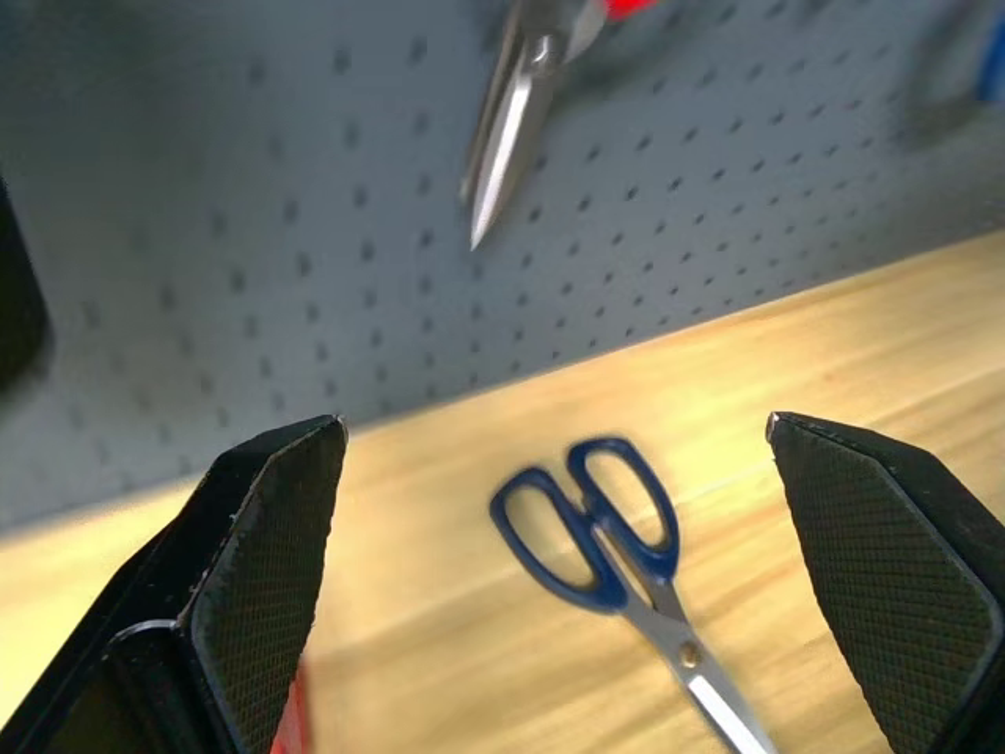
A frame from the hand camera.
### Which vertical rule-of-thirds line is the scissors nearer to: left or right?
right

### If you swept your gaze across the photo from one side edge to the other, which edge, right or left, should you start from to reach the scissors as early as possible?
right

